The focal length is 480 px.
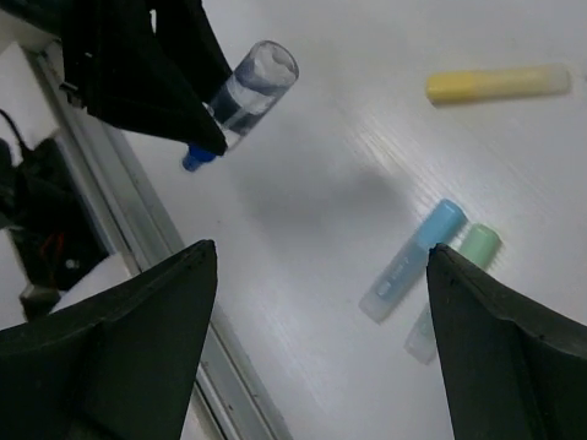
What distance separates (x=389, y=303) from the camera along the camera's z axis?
1.322 ft

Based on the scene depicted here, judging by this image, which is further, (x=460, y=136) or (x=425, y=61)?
(x=425, y=61)

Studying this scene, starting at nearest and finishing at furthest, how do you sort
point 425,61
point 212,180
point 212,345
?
point 425,61
point 212,345
point 212,180

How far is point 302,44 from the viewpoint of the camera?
50.5cm

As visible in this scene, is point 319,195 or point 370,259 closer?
point 370,259

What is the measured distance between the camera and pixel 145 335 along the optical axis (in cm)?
10.1

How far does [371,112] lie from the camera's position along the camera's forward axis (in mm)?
452

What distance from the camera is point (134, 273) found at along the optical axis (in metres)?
0.53

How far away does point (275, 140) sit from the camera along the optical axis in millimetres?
493

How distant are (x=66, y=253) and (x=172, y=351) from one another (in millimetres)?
510

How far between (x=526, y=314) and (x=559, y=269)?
1.025ft

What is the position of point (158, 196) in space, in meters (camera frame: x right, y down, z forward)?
(-0.148, -0.026, 0.546)

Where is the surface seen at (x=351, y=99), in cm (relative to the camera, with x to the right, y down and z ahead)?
(5.7, -11.8, 46.5)

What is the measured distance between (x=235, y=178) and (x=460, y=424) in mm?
417

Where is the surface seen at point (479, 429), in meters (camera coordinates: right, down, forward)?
(0.036, 0.041, 0.093)

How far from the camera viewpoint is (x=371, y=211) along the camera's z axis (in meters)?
0.43

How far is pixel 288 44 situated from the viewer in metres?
0.51

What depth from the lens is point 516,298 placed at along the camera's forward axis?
0.10 m

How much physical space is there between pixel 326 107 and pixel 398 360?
0.25m

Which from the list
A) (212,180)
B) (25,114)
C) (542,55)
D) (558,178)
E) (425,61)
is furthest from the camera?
(25,114)

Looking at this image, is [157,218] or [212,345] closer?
[212,345]

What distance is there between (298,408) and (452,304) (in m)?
0.34

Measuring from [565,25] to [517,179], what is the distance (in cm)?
14.7
